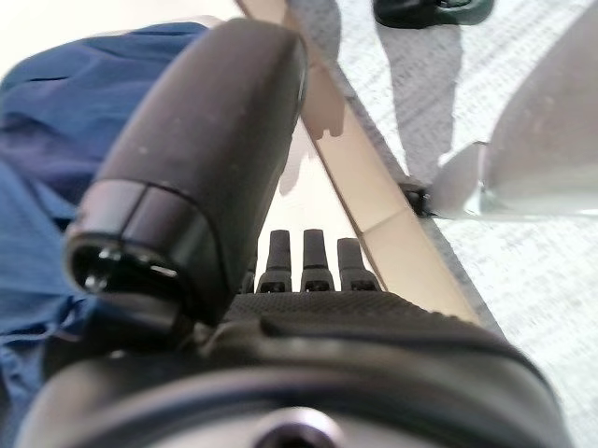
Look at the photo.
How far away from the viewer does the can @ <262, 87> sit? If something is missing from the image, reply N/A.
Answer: N/A
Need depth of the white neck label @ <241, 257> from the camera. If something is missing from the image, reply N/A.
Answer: N/A
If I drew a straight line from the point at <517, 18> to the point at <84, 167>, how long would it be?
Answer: 68.1 centimeters.
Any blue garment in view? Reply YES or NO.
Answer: YES.
